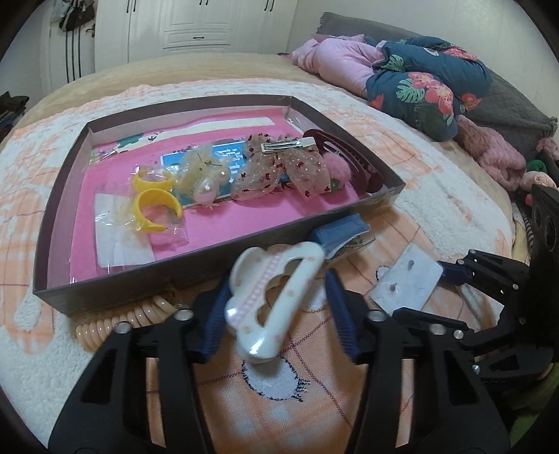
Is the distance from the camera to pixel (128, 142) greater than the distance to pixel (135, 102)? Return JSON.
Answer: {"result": false}
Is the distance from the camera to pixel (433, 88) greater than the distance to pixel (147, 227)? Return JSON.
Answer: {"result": true}
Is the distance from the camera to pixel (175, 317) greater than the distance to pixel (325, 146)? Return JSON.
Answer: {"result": false}
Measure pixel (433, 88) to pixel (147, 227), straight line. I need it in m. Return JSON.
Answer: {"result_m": 0.755}
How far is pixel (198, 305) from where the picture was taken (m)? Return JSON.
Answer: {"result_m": 0.084}
